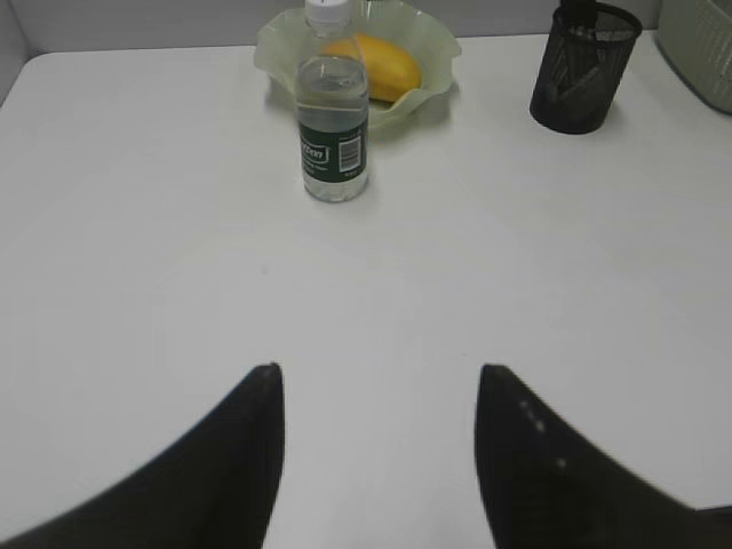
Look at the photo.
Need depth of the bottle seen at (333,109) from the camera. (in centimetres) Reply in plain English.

Along the camera's viewing axis, the bottle seen at (333,109) is 43.7 centimeters out.

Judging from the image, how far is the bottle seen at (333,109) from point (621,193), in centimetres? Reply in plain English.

The straight-line distance between the bottle seen at (333,109) and point (621,193) is 28.0 centimeters.

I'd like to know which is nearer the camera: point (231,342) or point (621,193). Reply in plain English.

Measured from the camera, the closer of point (231,342) and point (621,193) is point (231,342).

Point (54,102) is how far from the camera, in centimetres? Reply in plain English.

The distance between the lens and point (54,102) is 60.1 centimeters.

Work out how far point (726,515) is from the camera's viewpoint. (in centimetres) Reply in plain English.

The distance between the lens and point (726,515) is 33.5 centimeters.

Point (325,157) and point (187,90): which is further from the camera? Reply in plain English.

As for point (325,157) and point (187,90), the farther away is point (187,90).

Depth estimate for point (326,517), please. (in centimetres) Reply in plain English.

The depth at point (326,517) is 32.9 centimeters.

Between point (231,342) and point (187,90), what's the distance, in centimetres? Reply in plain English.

The Euclidean distance from point (231,342) to point (187,90) measures 33.8 centimeters.

